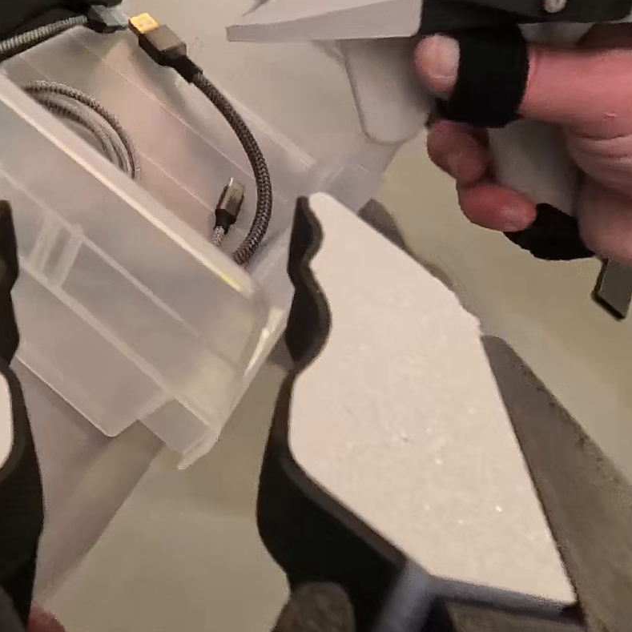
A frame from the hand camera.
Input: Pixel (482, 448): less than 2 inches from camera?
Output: no
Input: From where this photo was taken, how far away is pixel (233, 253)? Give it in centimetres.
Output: 26.2 centimetres from the camera.
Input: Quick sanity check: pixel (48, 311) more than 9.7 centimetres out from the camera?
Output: yes
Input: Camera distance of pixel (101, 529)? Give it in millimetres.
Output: About 179 millimetres.
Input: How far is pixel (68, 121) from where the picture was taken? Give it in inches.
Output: Looks like 9.6 inches.
